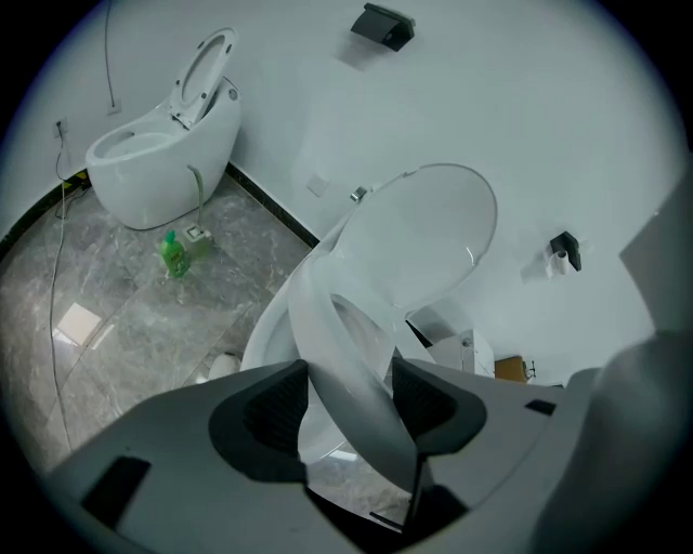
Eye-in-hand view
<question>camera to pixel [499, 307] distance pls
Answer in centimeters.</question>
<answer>71 centimeters</answer>
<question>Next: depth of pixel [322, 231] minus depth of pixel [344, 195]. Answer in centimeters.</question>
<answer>17 centimeters</answer>
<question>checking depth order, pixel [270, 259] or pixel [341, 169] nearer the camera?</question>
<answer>pixel [341, 169]</answer>
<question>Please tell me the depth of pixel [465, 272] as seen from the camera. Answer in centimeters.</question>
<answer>39 centimeters</answer>
